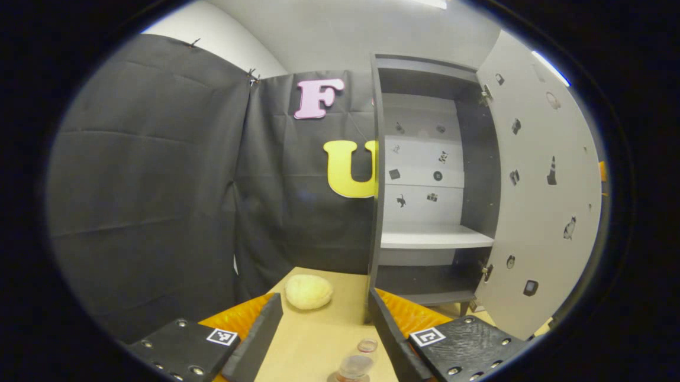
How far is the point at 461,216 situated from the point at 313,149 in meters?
0.783

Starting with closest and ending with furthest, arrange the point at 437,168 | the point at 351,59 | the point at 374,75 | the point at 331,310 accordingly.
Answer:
the point at 374,75
the point at 331,310
the point at 437,168
the point at 351,59

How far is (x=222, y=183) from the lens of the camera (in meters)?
0.856

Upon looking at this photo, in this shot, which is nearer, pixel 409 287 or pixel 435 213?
pixel 409 287

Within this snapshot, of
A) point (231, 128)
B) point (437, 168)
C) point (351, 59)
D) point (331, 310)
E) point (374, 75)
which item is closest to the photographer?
point (374, 75)

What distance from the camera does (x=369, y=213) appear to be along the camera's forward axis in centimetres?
88.5

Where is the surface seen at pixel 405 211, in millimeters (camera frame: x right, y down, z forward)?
(266, 93, 726)

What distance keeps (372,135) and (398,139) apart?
0.216 m

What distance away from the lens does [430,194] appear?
707 mm

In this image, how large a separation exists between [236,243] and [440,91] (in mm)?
1332

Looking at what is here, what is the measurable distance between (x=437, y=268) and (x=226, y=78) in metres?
1.595

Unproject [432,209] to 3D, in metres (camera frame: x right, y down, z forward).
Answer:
(0.379, 0.081, 0.707)

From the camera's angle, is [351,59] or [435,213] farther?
[351,59]

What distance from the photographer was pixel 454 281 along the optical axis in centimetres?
51.8

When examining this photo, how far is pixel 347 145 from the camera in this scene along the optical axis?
3.013 ft

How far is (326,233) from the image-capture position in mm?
905

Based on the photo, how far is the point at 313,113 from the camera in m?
0.966

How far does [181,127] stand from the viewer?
595 mm

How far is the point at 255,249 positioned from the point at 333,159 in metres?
0.703

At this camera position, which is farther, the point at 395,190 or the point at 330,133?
the point at 330,133

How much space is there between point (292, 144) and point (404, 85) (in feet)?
2.112

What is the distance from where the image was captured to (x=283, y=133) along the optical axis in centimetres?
96.5

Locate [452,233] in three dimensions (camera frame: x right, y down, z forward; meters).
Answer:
(0.379, 0.152, 0.538)
